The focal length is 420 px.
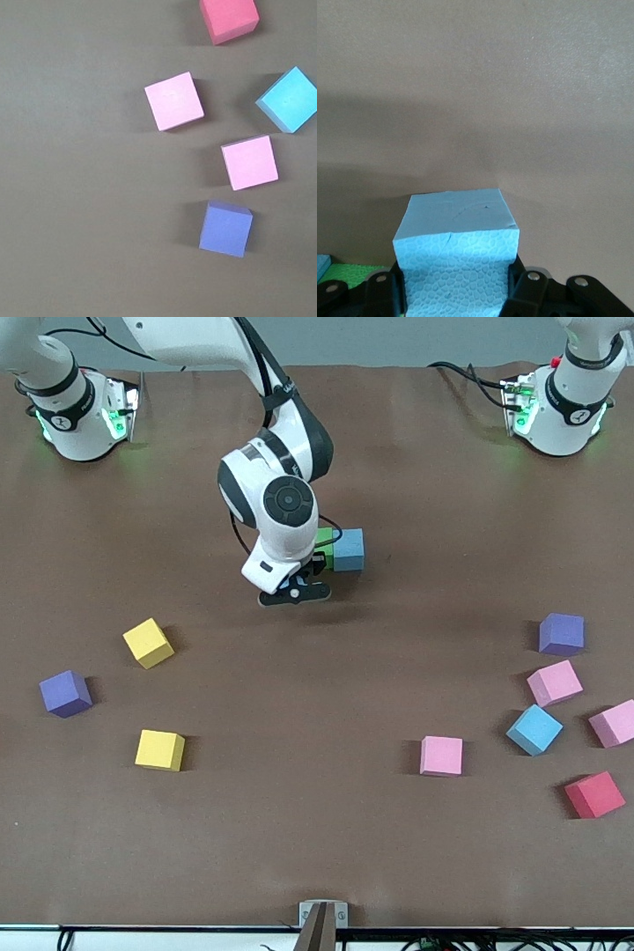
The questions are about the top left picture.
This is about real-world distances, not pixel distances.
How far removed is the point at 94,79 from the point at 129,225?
0.224m

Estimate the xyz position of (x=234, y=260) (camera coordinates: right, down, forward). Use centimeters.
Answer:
(11.5, 15.5, 62.7)

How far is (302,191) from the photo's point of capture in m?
0.611

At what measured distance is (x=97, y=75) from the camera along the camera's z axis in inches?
24.76

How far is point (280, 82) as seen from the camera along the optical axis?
54.7cm

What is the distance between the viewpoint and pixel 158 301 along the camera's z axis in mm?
643

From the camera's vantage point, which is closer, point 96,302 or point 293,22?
point 293,22

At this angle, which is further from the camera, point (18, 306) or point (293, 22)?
point (18, 306)

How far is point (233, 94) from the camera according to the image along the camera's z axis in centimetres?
61.2

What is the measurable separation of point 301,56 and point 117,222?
1.180 feet

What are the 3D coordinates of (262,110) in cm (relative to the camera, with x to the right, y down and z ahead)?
(14.9, -6.7, 60.8)

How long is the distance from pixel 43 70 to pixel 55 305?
36.7 cm

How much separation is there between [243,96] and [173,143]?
12.0 centimetres

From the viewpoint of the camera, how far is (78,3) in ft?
2.050

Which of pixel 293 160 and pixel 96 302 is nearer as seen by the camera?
pixel 293 160

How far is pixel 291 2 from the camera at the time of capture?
23.50 inches

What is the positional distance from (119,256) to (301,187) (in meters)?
0.293

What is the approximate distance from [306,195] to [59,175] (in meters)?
0.373

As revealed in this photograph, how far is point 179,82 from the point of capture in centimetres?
56.0

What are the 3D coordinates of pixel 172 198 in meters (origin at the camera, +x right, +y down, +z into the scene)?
(0.021, 0.061, 0.630)

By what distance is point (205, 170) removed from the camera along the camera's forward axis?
2.043 ft
